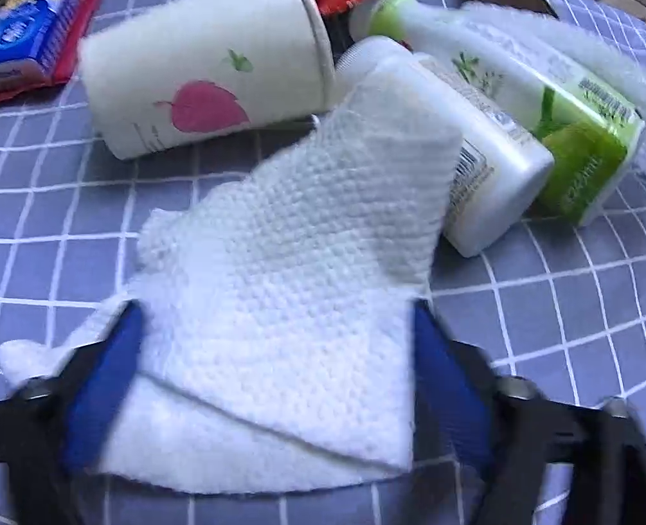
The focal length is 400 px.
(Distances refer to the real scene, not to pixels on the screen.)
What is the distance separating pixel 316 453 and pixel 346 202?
73 millimetres

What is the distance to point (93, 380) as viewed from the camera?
77 millimetres

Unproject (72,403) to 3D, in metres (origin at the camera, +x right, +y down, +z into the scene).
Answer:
(-0.051, 0.032, 0.068)

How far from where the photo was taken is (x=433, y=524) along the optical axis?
97 mm

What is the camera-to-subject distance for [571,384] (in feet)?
0.389

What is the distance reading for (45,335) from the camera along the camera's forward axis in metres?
0.110

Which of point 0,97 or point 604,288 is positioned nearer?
point 604,288

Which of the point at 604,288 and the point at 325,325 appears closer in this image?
the point at 325,325

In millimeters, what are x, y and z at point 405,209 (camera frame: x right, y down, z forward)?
(24, -15, 112)

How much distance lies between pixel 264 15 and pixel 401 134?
6.1 cm

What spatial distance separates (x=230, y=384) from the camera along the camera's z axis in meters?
0.102

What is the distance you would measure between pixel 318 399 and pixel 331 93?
0.334ft

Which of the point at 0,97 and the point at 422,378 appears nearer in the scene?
the point at 422,378

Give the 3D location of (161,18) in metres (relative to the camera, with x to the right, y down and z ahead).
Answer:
(-0.055, -0.085, 0.110)

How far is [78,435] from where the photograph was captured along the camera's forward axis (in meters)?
0.067

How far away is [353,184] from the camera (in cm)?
11.4

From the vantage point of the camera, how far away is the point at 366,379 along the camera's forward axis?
0.107m

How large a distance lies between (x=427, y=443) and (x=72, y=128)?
19.8 cm

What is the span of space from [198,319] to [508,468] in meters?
0.088

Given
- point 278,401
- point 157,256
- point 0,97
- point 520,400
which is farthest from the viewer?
point 0,97

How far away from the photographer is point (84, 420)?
7.1 centimetres

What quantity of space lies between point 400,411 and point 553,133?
107 millimetres

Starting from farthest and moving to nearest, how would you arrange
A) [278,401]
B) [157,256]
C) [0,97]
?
[0,97], [157,256], [278,401]
